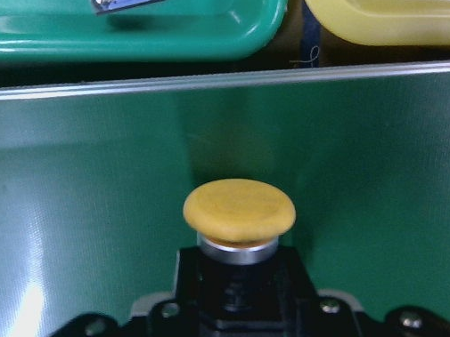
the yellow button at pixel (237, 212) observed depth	141mm
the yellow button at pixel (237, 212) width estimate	38mm
